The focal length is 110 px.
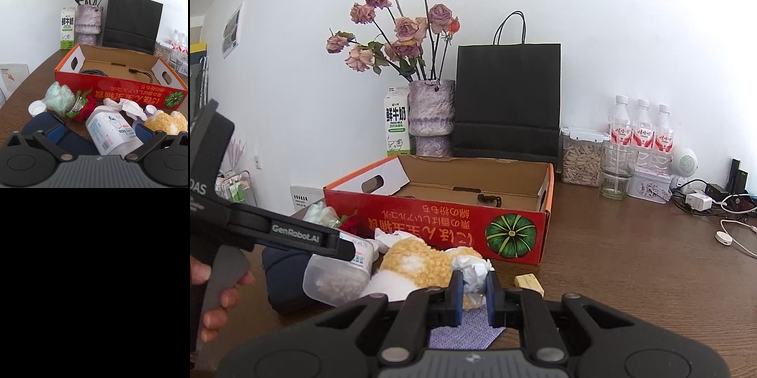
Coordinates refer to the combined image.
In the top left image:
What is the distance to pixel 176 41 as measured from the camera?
1.488 feet

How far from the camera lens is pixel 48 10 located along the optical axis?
1.626ft

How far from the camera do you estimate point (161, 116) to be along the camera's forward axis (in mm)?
150

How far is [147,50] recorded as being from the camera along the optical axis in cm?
47.3

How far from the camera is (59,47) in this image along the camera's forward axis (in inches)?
25.41

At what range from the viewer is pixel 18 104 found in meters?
0.23

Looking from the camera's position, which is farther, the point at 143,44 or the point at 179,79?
the point at 143,44

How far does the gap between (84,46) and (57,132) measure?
35.3 cm

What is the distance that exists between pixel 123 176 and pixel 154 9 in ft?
1.90

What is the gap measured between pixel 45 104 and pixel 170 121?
0.720 feet

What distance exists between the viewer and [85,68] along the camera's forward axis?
37.8cm

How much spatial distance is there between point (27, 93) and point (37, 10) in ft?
1.97

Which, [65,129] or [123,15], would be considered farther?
[123,15]

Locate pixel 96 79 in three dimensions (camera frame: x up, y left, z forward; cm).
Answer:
(2.9, -0.5, 21.4)

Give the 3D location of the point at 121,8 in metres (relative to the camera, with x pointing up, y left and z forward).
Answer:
(0.385, -0.117, 0.384)

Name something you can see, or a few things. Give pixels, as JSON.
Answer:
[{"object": "clear plastic jar", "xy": [111, 131]}, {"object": "navy pouch", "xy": [53, 128]}]

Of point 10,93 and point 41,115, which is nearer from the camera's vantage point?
point 41,115

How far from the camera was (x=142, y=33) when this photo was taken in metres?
0.43
